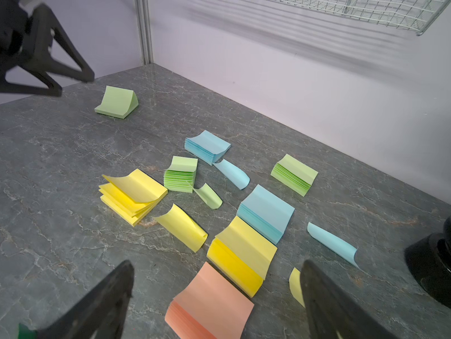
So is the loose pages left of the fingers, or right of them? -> That's left.
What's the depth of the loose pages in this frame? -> I'd say 300 mm.
